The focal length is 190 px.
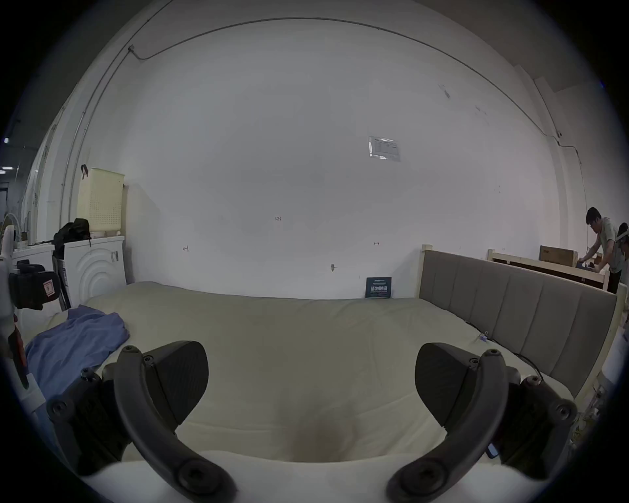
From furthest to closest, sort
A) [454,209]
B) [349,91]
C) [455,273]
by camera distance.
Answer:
[454,209]
[349,91]
[455,273]

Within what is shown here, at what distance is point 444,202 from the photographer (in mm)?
1121

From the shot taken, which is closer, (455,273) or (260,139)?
(455,273)

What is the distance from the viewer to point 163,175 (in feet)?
3.24

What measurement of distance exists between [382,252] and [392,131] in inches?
33.74

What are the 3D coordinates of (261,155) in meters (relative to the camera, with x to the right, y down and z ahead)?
(-0.327, -0.592, 1.026)

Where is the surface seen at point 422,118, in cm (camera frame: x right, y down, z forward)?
(83.7, -103.0, 104.3)

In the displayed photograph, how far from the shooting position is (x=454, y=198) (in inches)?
44.14

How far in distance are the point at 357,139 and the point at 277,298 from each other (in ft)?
3.67

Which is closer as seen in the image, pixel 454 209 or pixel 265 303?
pixel 265 303

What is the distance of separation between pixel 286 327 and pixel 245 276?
1.710 ft

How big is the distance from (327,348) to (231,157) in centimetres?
116.8

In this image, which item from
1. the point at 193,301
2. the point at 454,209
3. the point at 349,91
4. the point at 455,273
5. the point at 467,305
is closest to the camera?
the point at 467,305

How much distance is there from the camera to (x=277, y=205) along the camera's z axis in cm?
106.6

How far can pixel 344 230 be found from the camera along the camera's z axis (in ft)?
3.63

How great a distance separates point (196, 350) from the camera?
68 millimetres

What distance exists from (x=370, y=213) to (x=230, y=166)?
928mm

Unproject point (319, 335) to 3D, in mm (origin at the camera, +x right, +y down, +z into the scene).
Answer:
(18, 316, 659)

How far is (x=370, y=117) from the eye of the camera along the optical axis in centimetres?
103.3

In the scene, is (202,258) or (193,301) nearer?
(193,301)

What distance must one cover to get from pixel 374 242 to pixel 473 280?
630mm

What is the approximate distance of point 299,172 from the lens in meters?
1.05

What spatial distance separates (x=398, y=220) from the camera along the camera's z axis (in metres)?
1.12
